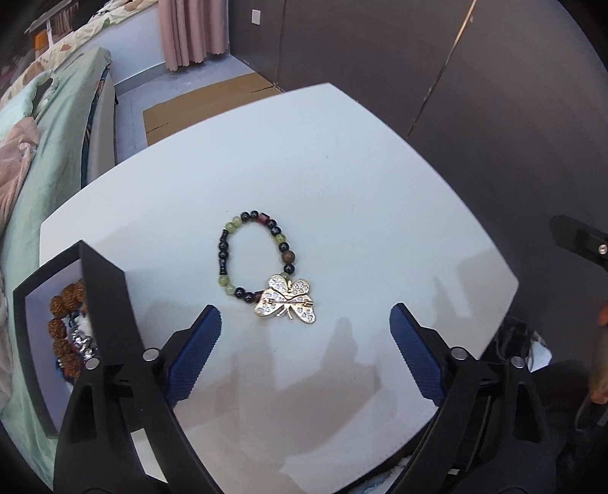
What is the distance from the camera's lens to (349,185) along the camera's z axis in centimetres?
20.7

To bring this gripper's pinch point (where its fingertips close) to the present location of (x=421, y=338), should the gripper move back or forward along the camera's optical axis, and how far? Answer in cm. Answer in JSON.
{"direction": "back", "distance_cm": 5.3}

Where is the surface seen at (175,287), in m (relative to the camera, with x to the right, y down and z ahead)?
(-0.095, 0.032, 0.152)

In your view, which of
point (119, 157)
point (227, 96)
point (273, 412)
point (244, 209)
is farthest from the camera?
point (227, 96)

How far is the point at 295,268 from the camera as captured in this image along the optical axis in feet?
0.555

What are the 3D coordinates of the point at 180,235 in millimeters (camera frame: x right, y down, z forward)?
(-99, -7, 169)

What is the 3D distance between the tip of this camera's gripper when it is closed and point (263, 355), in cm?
4.9

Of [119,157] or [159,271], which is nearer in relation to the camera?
[159,271]

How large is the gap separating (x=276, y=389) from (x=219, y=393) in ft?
0.128

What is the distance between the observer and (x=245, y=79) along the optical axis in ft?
3.406

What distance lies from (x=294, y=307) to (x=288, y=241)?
0.051m

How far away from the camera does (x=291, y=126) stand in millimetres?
233

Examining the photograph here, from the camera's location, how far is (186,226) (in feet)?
0.566

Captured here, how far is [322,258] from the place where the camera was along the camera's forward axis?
0.175 meters

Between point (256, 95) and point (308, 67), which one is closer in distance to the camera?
point (308, 67)

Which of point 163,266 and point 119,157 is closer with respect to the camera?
point 163,266

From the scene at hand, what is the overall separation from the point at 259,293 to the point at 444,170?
61.7 centimetres

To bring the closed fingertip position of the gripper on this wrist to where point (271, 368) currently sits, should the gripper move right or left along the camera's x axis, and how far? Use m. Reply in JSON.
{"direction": "left", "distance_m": 0.021}

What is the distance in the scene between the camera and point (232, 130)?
0.731 feet

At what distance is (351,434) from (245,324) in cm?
11.1

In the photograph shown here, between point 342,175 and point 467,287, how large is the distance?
0.524ft

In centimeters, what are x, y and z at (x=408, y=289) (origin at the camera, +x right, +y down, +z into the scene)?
(8.4, 3.7, 17.2)

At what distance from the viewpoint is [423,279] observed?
176 millimetres

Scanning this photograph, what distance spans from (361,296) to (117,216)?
226 millimetres

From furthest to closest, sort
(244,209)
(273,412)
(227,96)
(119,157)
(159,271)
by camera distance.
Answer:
(227,96)
(119,157)
(244,209)
(159,271)
(273,412)

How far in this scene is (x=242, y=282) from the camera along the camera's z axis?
0.161m

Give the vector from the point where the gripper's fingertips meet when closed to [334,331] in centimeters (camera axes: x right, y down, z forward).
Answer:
(2.1, 2.6, 2.3)
